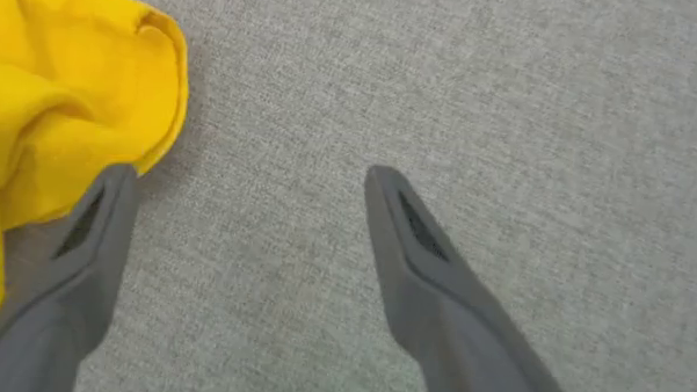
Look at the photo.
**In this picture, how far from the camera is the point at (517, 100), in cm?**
about 16.9 cm

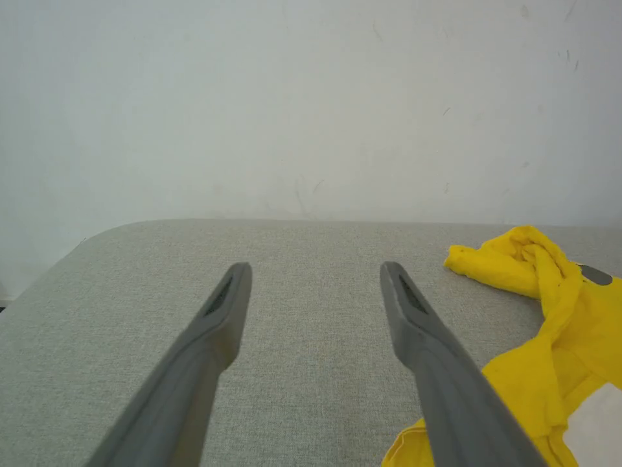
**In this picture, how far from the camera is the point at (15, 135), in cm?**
about 54.9 cm

